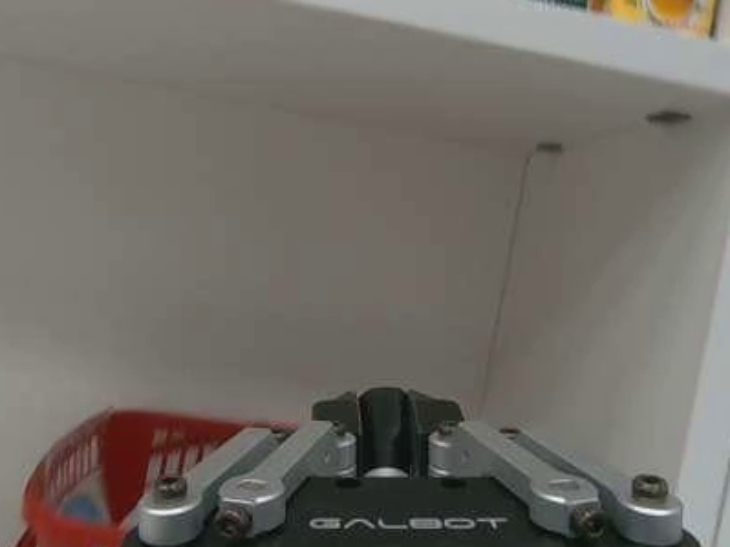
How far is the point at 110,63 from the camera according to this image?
0.40 m

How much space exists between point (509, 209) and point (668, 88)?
23.1 centimetres

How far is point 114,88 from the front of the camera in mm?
454

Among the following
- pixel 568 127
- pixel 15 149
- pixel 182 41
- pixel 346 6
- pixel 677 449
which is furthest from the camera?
pixel 15 149

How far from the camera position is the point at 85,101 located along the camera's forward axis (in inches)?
17.81

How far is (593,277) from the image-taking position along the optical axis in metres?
0.36

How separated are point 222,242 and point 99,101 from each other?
12.0 cm

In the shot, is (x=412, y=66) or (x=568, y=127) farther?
(x=568, y=127)

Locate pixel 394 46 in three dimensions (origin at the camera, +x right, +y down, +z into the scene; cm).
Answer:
(1.1, -8.6, 26.9)

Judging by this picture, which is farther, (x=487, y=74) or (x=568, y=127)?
(x=568, y=127)

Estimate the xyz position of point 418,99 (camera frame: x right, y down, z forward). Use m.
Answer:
(0.027, -0.089, 0.363)

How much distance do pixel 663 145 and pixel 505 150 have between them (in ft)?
0.58

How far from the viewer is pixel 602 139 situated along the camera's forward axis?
1.237 feet

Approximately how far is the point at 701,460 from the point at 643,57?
147 mm

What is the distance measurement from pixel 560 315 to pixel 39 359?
1.078 feet

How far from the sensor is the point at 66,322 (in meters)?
0.46

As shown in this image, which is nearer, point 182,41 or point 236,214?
point 182,41

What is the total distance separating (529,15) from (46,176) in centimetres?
33.7

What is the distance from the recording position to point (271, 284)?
47.7 centimetres

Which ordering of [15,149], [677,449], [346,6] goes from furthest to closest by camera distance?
[15,149] → [677,449] → [346,6]

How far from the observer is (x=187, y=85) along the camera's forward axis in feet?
1.43

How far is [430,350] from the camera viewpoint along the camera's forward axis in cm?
49.3

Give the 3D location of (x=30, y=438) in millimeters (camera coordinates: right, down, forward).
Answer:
(-220, 108, 467)
